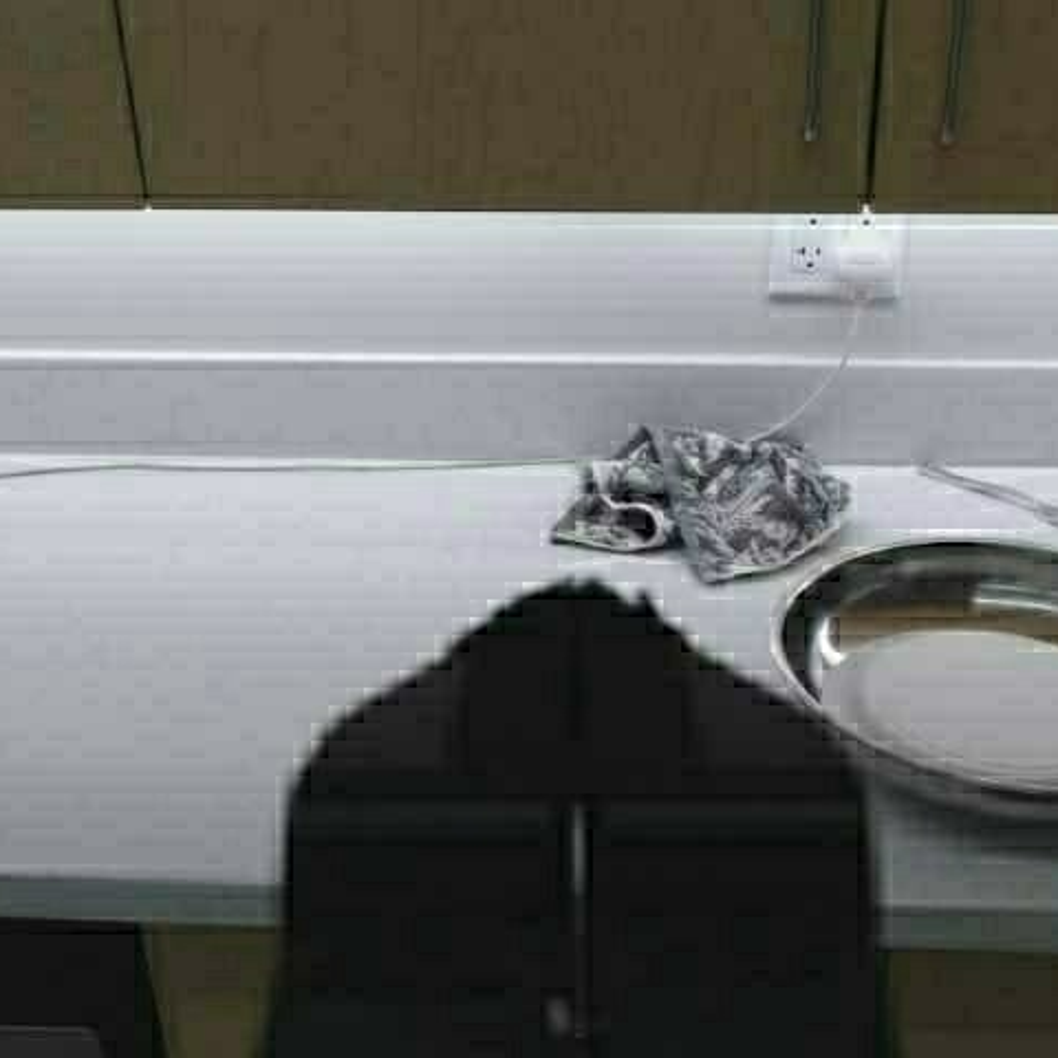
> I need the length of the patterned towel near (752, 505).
Probably 8.0 inches.
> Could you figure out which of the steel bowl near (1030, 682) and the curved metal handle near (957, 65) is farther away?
The steel bowl, I'd say.
